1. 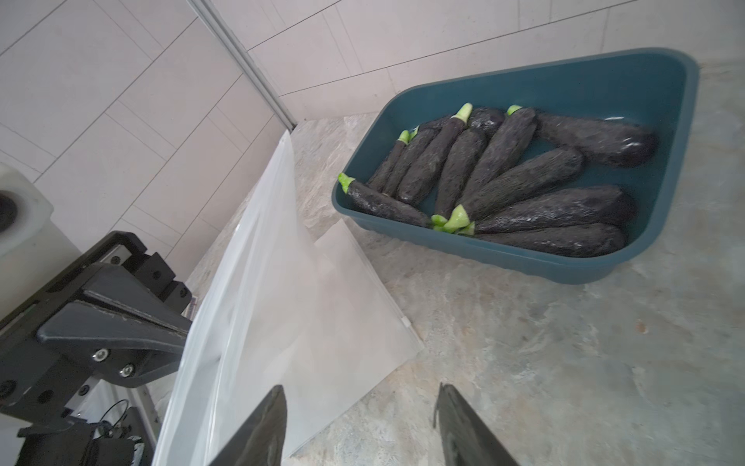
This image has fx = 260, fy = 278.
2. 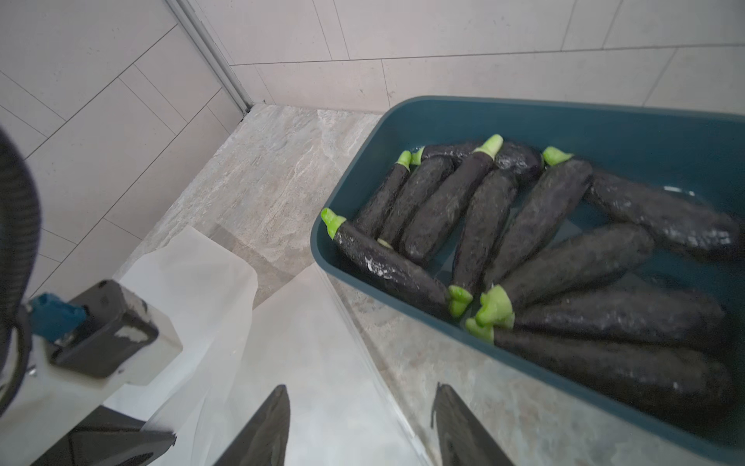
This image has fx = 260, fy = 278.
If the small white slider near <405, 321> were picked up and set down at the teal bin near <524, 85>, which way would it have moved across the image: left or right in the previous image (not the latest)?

Right

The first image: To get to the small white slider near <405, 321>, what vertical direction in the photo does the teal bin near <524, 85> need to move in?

Down

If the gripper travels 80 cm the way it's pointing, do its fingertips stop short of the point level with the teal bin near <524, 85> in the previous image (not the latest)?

No

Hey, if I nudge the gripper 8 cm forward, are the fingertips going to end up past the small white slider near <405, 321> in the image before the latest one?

No

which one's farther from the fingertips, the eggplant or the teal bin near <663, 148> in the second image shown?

The teal bin

